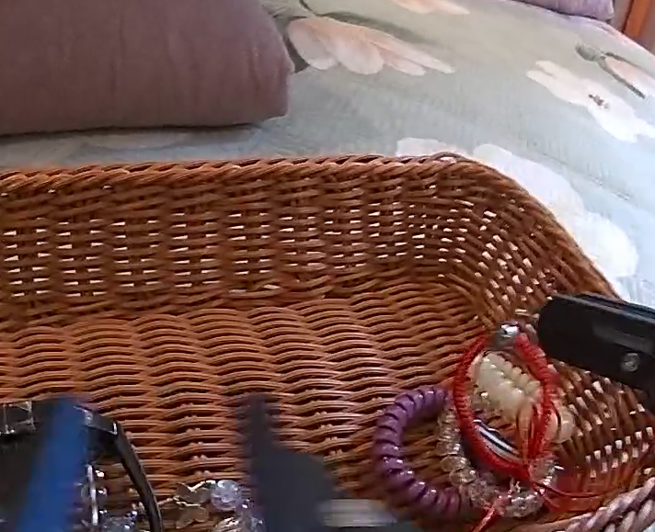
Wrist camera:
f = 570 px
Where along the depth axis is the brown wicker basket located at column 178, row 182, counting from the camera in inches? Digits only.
8.5

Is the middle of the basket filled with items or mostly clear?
The middle of the basket is mostly clear, with its woven base showing.

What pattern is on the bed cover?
The bed cover has a pattern of large pale flowers on a light grey-green background.

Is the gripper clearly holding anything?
No, nothing can clearly be seen held in the gripper.

